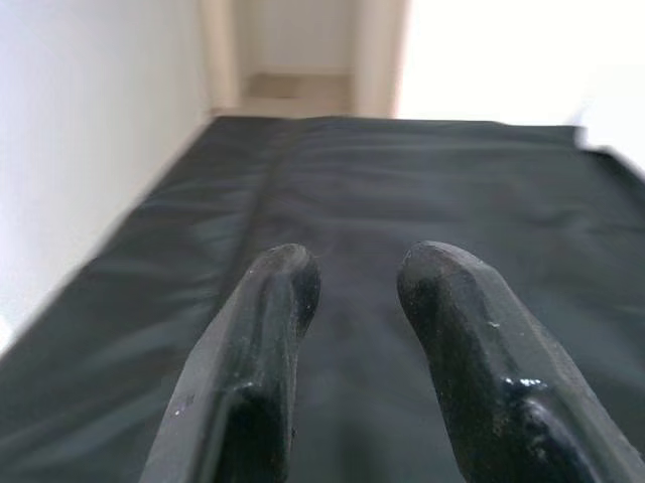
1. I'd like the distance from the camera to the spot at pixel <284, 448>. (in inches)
Approximately 2.6 inches.
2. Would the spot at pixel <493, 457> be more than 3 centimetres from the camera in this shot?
yes
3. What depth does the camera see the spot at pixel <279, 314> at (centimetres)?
The camera is 7.0 centimetres from the spot at pixel <279, 314>.
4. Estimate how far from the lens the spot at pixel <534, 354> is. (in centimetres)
6.0 centimetres, roughly.
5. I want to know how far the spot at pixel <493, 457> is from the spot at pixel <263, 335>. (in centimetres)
About 3.9 centimetres apart.
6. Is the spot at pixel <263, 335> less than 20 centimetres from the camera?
yes
